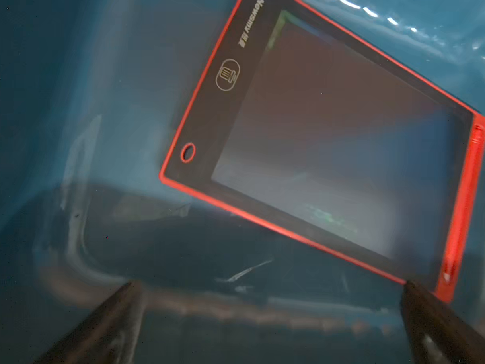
You're trying to reach the writing tablet. Move left or right? Answer: right
Determine the axial distance between the fingertips and the writing tablet. Measure in inches. Number only. Answer: 4.3
